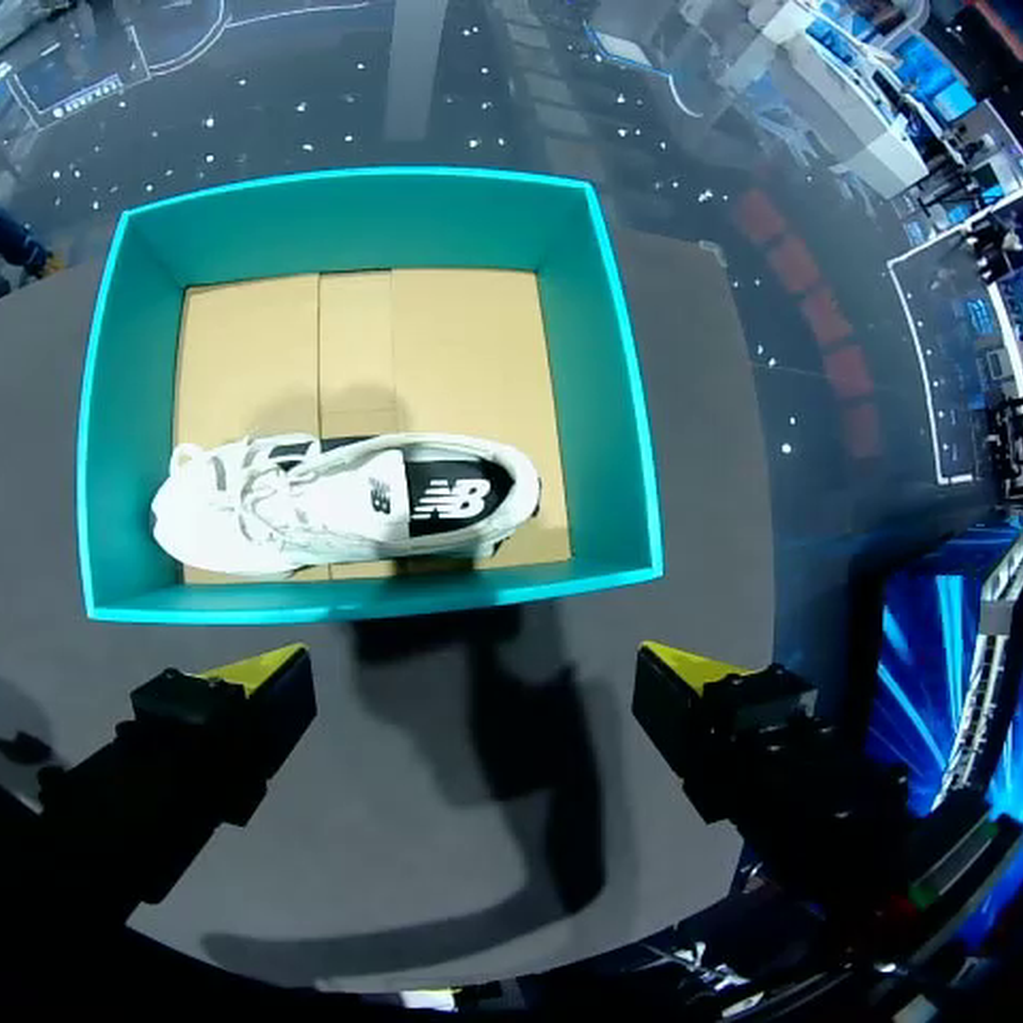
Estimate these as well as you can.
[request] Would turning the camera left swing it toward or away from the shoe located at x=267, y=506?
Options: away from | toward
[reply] toward
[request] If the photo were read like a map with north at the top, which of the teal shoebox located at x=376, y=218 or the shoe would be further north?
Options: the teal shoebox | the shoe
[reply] the teal shoebox
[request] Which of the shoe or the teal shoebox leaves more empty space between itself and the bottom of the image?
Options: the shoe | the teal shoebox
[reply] the teal shoebox
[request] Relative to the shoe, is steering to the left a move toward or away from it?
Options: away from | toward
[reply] toward
